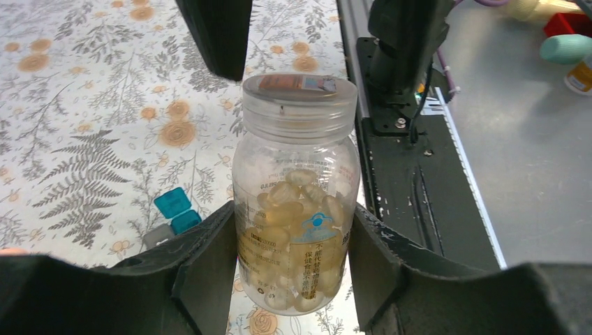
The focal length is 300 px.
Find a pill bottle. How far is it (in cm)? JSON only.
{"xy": [294, 162], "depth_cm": 9.8}
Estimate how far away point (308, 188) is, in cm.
10.1
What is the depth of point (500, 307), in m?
0.041
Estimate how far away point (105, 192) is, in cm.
34.1
